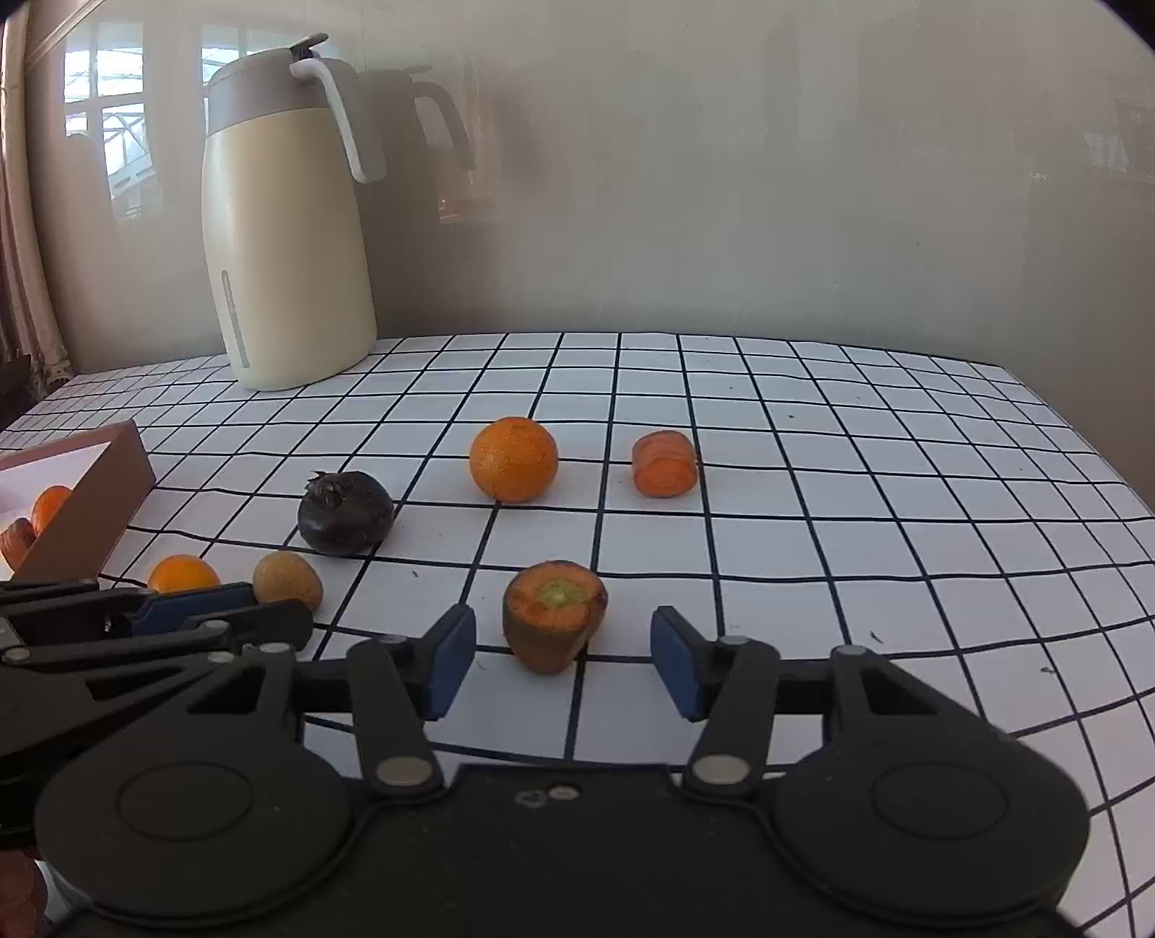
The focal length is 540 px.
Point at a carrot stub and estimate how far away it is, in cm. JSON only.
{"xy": [663, 457], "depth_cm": 23.0}
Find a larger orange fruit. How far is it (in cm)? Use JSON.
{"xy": [515, 451], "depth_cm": 23.1}
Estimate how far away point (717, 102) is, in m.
0.340
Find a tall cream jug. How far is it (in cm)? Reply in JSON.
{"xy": [290, 125], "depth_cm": 28.0}
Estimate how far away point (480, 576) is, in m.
0.209
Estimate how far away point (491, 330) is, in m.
0.477
